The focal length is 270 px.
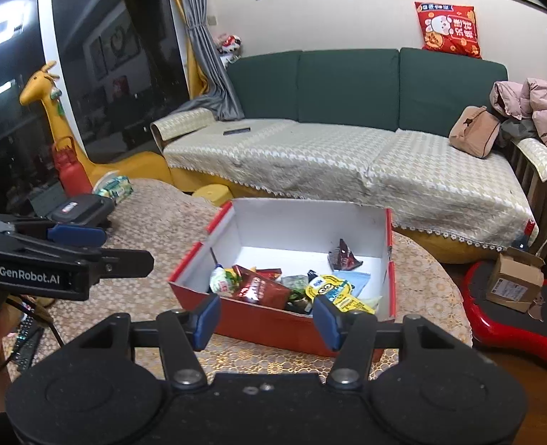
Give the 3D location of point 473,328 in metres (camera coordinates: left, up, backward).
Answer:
(-0.659, -0.331, -0.638)

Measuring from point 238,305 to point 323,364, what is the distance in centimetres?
14.0

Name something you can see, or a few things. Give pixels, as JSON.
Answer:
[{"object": "yellow packet", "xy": [331, 291]}]

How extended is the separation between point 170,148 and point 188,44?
0.852 m

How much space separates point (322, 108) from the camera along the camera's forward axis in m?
1.482

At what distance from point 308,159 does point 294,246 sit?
0.629 metres

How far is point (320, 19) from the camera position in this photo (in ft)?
4.375

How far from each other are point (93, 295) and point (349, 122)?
1464mm

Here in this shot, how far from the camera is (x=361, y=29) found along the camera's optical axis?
1237 millimetres

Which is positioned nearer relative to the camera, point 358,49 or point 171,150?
point 358,49

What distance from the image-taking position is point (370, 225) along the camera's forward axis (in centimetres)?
41.7

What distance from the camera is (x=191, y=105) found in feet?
5.631

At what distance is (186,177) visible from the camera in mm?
1561

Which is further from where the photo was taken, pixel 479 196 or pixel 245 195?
pixel 245 195

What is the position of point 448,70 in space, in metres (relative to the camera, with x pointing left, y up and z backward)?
(-0.896, 0.796, -0.983)

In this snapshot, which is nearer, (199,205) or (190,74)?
(199,205)

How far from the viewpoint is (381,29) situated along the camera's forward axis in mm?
1172

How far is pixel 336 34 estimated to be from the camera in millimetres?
1341
